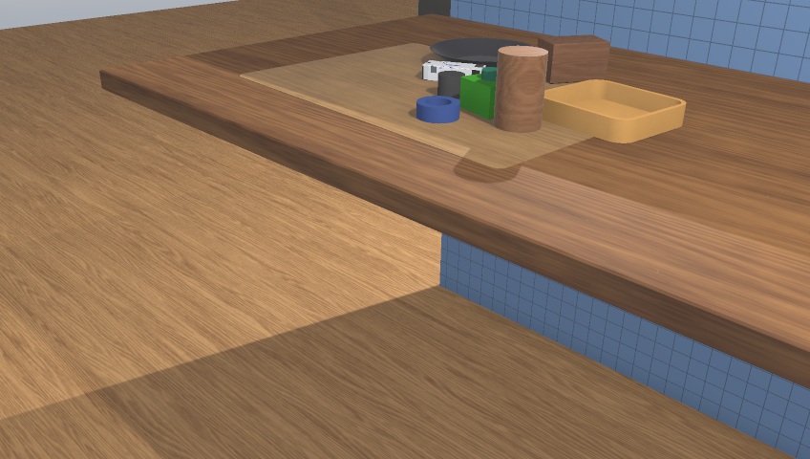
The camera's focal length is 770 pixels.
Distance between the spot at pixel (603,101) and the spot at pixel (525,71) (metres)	0.19
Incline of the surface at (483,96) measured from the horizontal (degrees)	90
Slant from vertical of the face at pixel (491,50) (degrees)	60
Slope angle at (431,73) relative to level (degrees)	90
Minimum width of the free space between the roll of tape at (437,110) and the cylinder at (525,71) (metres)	0.04
